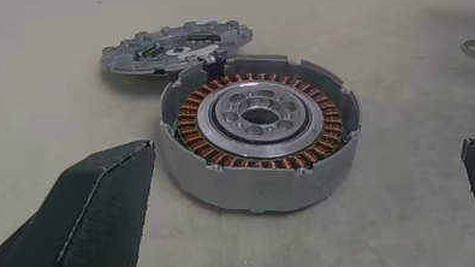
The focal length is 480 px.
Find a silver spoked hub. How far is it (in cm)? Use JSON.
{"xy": [249, 118], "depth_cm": 22.6}
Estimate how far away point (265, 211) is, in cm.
20.5
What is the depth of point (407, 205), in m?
0.210
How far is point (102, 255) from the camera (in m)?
0.071
